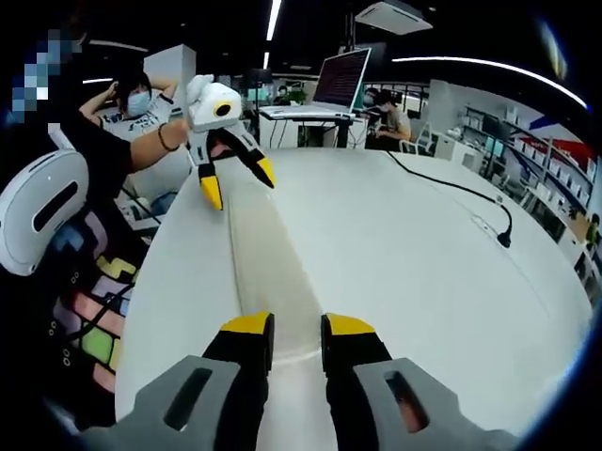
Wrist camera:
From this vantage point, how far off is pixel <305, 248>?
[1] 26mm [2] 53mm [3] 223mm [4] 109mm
3
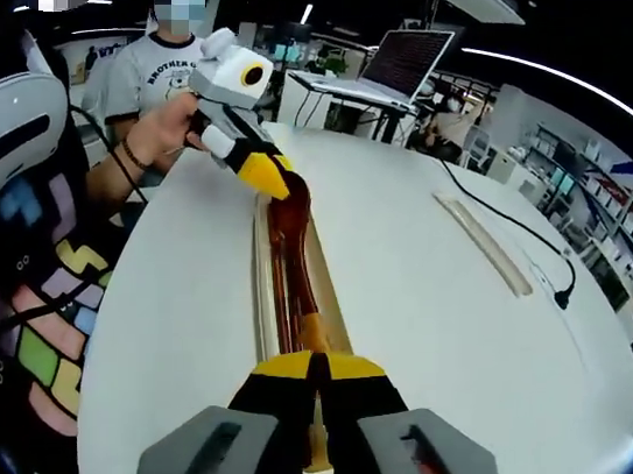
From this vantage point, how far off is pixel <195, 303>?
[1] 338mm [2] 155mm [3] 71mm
2
